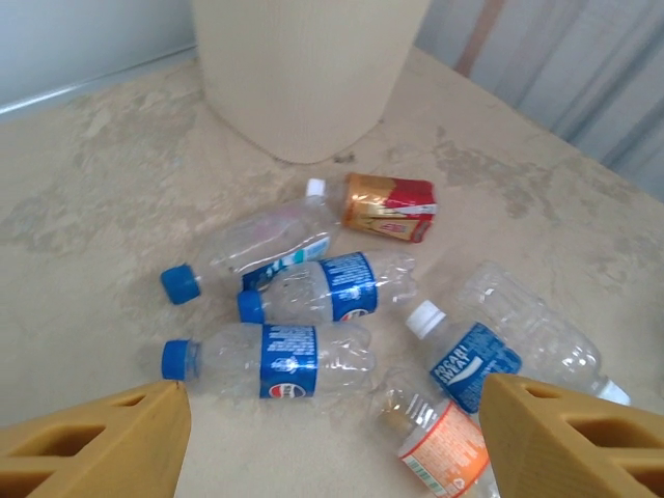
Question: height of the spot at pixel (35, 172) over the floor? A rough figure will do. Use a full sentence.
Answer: The spot at pixel (35, 172) is 0 mm above the floor.

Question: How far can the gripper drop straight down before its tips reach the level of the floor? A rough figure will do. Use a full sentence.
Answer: The fingertips are 243 mm off the floor.

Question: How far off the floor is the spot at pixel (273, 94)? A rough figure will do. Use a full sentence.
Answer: The spot at pixel (273, 94) is 89 mm above the floor.

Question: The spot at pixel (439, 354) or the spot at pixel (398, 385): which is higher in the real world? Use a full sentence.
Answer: The one that's higher is the spot at pixel (439, 354).

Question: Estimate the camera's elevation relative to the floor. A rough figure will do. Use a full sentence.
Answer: The lens's height over the floor is 338 mm.

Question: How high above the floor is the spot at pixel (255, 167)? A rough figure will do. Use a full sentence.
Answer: Measured up from the floor, the spot at pixel (255, 167) is at 0 mm.

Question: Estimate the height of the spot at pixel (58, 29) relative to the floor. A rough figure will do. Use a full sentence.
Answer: Measured up from the floor, the spot at pixel (58, 29) is at 24 mm.

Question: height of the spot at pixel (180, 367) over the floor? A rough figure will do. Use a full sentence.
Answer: Measured up from the floor, the spot at pixel (180, 367) is at 35 mm.

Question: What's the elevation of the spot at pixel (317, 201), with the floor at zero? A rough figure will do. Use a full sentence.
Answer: The spot at pixel (317, 201) is 44 mm above the floor.

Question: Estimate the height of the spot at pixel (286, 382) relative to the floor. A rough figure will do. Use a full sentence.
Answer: Measured up from the floor, the spot at pixel (286, 382) is at 42 mm.

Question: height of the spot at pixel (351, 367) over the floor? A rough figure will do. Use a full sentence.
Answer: Measured up from the floor, the spot at pixel (351, 367) is at 54 mm.

